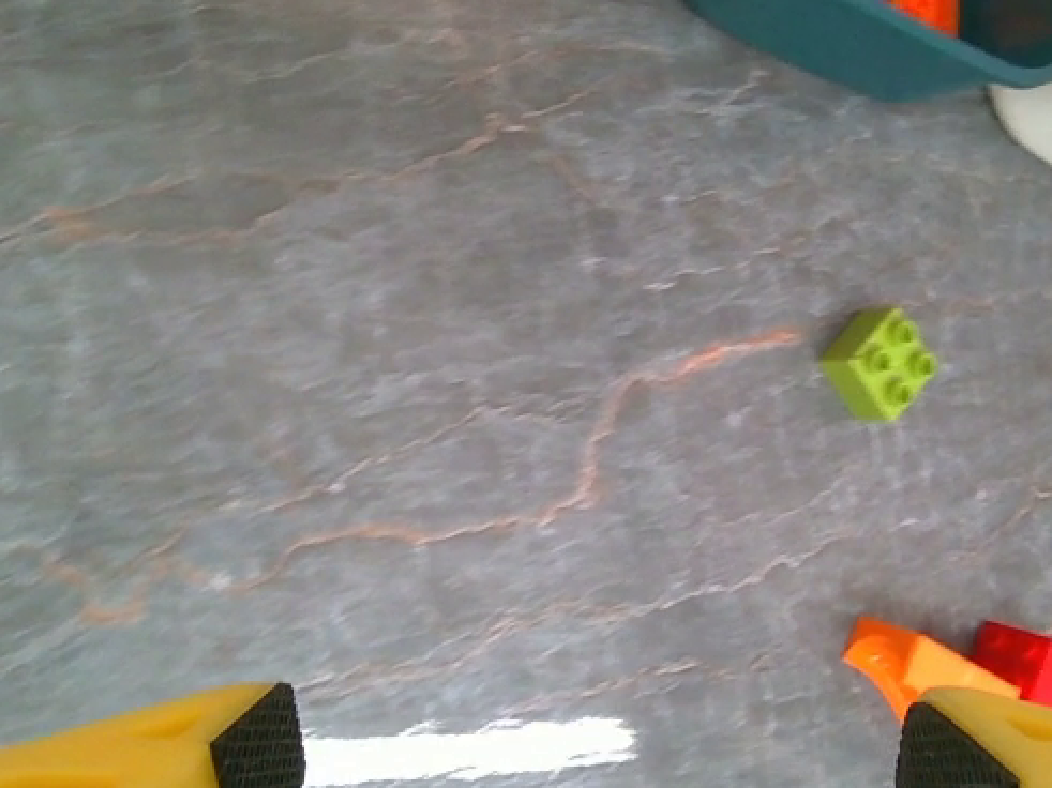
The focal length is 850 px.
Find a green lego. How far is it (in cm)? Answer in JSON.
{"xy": [877, 362], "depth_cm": 31.1}
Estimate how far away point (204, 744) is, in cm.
7.3
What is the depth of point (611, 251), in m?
0.284
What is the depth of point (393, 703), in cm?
25.5
